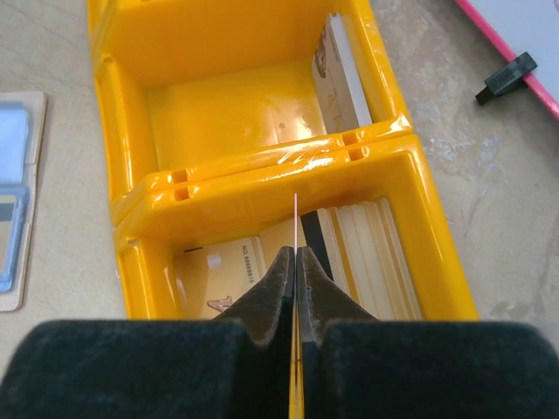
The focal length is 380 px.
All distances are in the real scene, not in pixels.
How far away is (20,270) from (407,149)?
0.256 metres

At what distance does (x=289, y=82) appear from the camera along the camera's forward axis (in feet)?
0.947

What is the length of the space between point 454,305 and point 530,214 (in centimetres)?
13.5

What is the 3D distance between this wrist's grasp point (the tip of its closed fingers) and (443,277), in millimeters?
77

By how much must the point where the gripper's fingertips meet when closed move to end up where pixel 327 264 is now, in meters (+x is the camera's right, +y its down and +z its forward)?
(0.022, 0.015, 0.076)

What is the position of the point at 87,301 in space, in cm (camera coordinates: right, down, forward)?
(-12.6, 6.1, 25.5)

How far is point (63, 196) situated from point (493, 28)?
1.072 ft

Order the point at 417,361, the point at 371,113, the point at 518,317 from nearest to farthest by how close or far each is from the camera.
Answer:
1. the point at 417,361
2. the point at 371,113
3. the point at 518,317

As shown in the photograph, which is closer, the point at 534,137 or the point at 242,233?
the point at 242,233

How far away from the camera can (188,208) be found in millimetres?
194

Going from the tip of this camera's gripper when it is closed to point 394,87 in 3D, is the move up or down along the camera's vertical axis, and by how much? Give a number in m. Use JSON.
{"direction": "up", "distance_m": 0.083}

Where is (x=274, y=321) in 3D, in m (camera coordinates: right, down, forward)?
(-0.001, 0.023, 0.077)

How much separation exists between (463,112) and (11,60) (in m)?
0.350

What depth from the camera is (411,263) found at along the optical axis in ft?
0.679

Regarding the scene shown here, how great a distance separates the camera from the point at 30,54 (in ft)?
1.006

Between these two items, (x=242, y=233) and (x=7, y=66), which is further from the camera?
(x=7, y=66)

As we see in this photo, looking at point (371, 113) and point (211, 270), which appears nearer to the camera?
point (371, 113)

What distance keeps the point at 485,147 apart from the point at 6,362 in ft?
1.170

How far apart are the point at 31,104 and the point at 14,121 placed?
2.3cm

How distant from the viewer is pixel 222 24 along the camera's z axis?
0.811 feet

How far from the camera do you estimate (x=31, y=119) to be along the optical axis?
287mm

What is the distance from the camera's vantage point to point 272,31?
0.264m

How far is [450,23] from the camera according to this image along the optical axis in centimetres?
29.9

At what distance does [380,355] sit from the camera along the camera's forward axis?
3.1cm

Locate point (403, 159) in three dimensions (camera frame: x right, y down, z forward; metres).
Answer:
(0.064, -0.026, 0.193)

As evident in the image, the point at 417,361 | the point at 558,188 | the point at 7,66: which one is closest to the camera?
the point at 417,361

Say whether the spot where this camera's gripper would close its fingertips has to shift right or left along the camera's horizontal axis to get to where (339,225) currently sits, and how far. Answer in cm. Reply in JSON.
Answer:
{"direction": "right", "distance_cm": 2.9}
